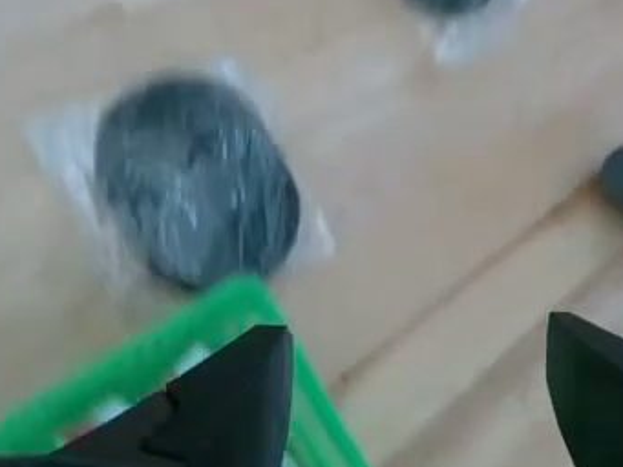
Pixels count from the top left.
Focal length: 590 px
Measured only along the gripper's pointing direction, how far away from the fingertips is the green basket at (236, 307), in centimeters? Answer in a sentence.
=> I'd say 9.2 cm.
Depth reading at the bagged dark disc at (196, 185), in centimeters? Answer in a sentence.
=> That's 25.3 cm.
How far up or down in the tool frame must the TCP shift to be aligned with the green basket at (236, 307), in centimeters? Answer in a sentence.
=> It's 4.2 cm down.
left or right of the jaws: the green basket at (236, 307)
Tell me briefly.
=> Confirmed: left.
